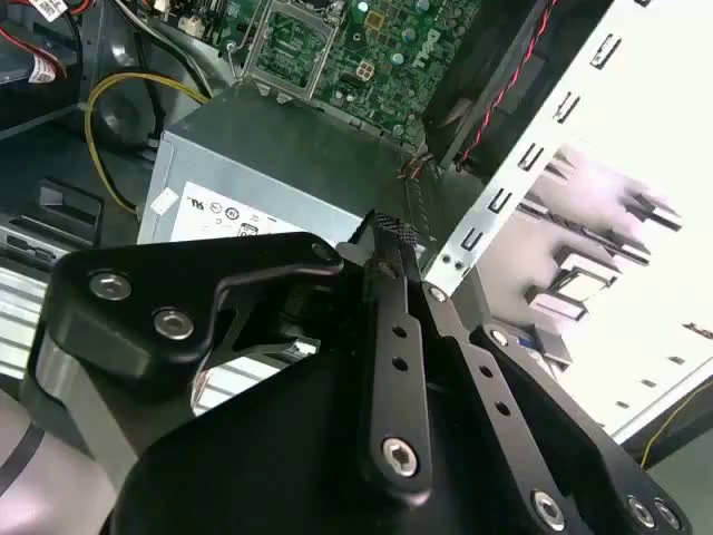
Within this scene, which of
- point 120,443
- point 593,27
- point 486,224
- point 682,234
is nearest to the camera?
point 120,443

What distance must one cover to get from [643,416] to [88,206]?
59.5 centimetres

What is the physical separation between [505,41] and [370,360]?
0.16 meters

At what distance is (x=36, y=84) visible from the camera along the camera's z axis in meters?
0.28

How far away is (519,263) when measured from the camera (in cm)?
40.0

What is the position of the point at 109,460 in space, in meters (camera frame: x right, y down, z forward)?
(-0.038, 0.030, 0.068)

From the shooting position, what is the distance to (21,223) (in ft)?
0.72

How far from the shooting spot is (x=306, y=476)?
6.5cm

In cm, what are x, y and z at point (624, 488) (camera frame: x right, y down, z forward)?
(5.1, 4.3, 8.3)

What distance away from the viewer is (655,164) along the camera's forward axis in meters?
0.35

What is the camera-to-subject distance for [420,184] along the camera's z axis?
0.28 m

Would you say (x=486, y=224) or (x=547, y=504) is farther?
(x=486, y=224)

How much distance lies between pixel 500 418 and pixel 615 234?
359mm

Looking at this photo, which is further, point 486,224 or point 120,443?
point 486,224

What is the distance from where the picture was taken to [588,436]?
0.307ft

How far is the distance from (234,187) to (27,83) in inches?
6.90

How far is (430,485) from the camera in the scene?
0.209ft

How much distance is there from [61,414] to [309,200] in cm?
14.7

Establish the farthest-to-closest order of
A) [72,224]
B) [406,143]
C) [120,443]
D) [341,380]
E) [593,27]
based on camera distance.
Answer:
[406,143] → [72,224] → [593,27] → [341,380] → [120,443]

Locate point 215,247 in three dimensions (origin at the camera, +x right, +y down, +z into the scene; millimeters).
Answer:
(-31, -4, 98)

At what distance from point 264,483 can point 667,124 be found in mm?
401

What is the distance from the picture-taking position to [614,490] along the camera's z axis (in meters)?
0.08

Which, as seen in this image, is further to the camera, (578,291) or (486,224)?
(578,291)
